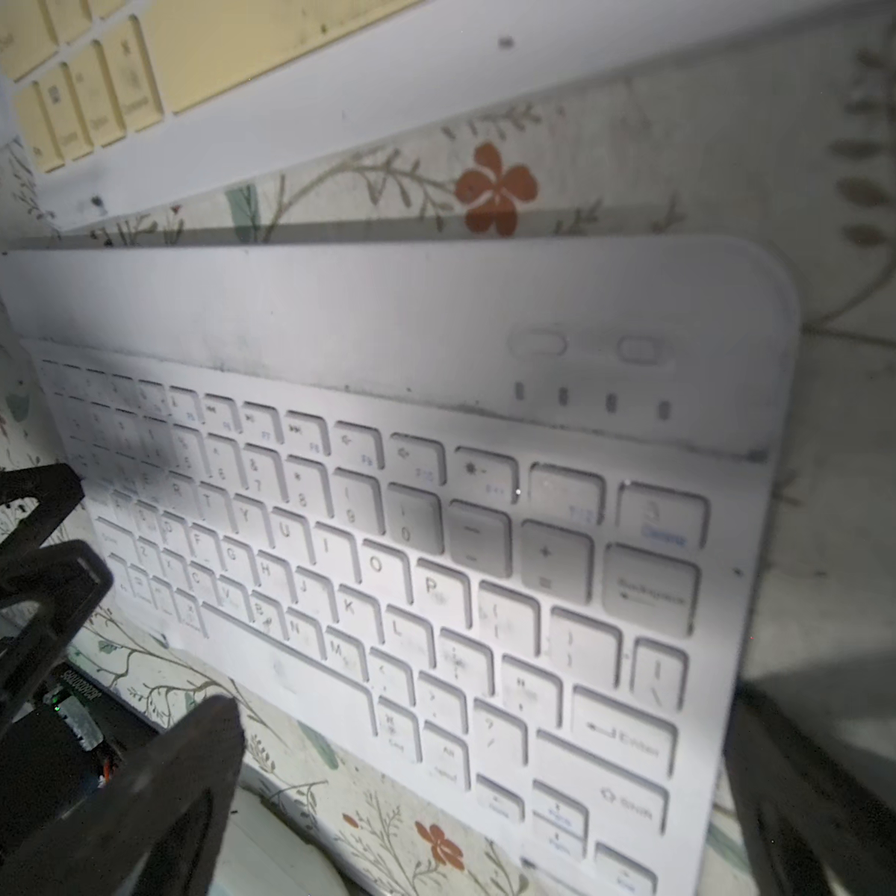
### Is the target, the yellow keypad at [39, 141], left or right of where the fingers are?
Left

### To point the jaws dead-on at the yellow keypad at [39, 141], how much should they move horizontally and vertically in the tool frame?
Left 12.8 cm and up 9.5 cm

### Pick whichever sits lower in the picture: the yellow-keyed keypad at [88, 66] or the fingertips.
The fingertips

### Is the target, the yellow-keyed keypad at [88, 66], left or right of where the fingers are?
Left

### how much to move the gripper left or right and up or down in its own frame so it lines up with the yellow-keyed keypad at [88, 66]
Left 9.7 cm and up 10.9 cm

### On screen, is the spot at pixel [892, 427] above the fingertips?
Yes

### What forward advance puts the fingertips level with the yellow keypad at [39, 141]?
~9.8 cm

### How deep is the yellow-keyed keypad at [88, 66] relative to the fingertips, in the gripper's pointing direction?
~8.1 cm

